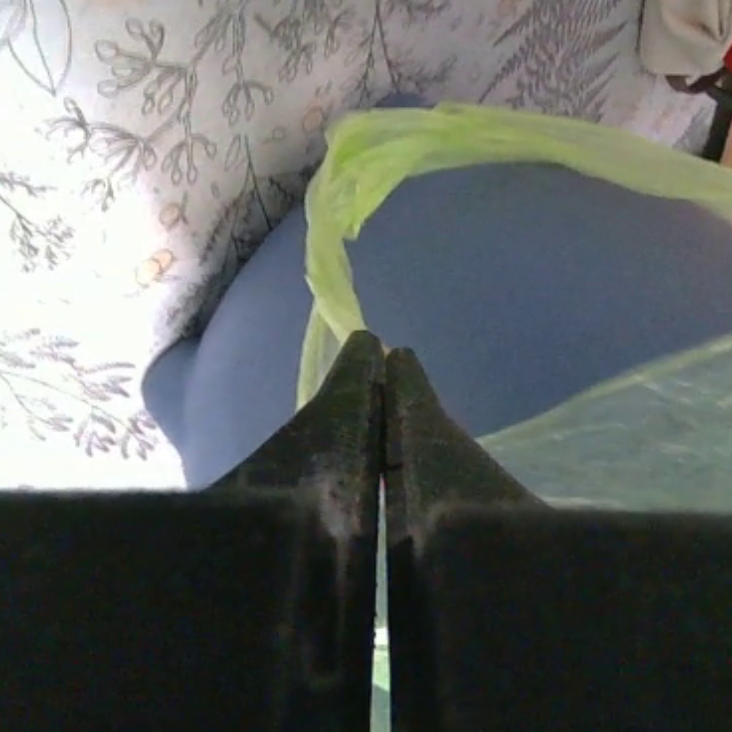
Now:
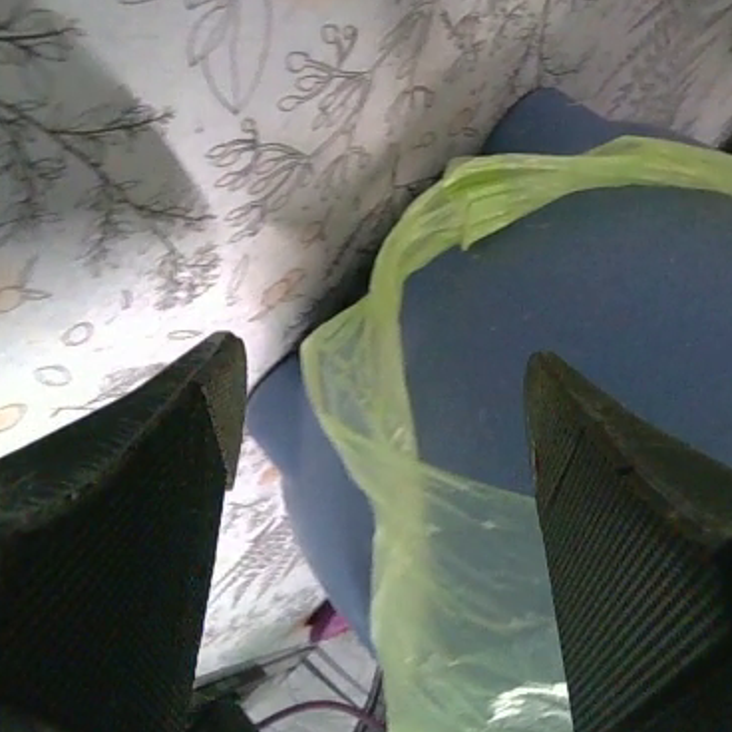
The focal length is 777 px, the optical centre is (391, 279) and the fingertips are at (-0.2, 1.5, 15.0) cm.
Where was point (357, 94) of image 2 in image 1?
[182, 85]
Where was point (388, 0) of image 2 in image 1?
[190, 1]
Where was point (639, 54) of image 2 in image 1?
[517, 67]
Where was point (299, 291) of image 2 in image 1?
[174, 273]
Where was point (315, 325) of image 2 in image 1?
[206, 310]
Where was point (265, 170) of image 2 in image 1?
[100, 148]
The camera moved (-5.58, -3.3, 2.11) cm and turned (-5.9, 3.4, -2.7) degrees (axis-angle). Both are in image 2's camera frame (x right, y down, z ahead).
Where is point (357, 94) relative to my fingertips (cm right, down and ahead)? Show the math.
Same point in image 1: (182, 85)
Lens distortion: small
Corrected for the turn = (182, 85) rotated by (5.9, -3.4, 2.7) degrees = (136, -18)
Shift in x = 136 - 357 = -221 px
Pixels from centre = 136 - 391 = -255 px
Depth = (focal length * move right - pixels from centre * move ahead) / shift = (777 * (-5.58) - (-255) * 2.11) / (-221) = (-4335.66 - (-538.05)) / (-221) = -3797.61 / (-221) = 17.2 cm
Right of the camera = (x - centre x) * depth / focal length = (357 - 391) * 17.2 / 777 = -0.8 cm
Down from the camera = (y - centre y) * depth / focal length = (94 - 279) * 17.2 / 777 = -4.1 cm
From the fingertips = (right, down, depth) - fingertips = (-0.8, -4.1, 17.2) - (-0.2, 1.5, 15.0) = (-0.6, -5.6, 2.2) cm
If I closed now, would that point be between the fingertips? no
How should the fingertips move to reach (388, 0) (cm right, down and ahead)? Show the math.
Same point in image 1: (190, 1)
Lens distortion: small
Corrected for the turn = (190, 1) rotated by (5.9, -3.4, 2.7) degrees = (146, -110)
Shift in x = 146 - 388 = -242 px
Pixels from centre = 146 - 391 = -245 px
Depth = (focal length * move right - pixels from centre * move ahead) / shift = (777 * (-5.58) - (-245) * 2.11) / (-242) = (-4335.66 - (-516.95)) / (-242) = -3818.71 / (-242) = 15.8 cm
Right of the camera = (x - centre x) * depth / focal length = (388 - 391) * 15.8 / 777 = -0.1 cm
Down from the camera = (y - centre y) * depth / focal length = (0 - 279) * 15.8 / 777 = -5.7 cm
From the fingertips = (right, down, depth) - fingertips = (-0.1, -5.7, 15.8) - (-0.2, 1.5, 15.0) = (0.1, -7.2, 0.8) cm
If I closed now, would that point be between the fingertips? no
